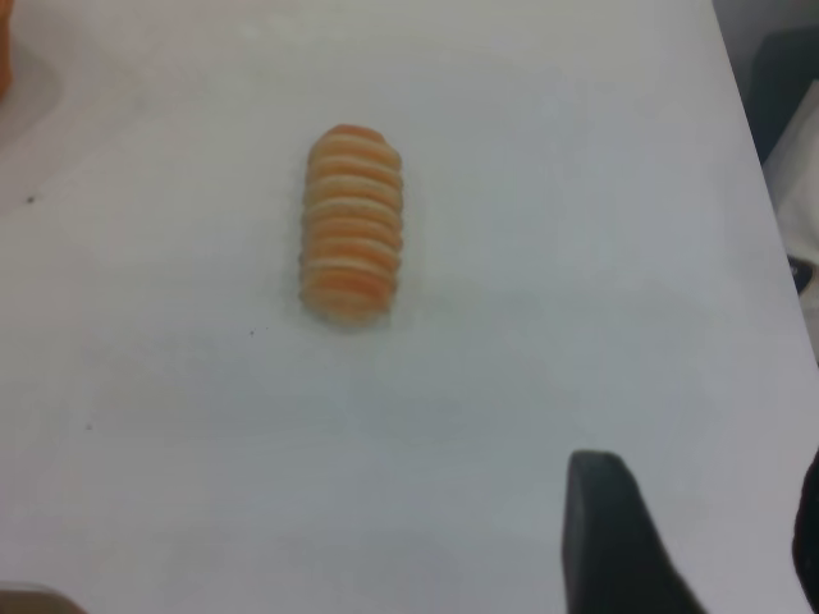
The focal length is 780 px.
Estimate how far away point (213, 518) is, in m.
0.414
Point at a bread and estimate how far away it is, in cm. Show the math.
Pixel: (352, 225)
Edge pixels: (301, 223), (402, 227)
Size in pixels = √((402 − 301)² + (227 − 223)²) = 101 px
Physical size ≈ 6.3 cm
Depth = focal length × physical size ÷ size in pixels = 780 × 6.3 ÷ 101 = 48.7 cm
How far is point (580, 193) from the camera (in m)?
0.551
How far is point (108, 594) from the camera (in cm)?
39.1
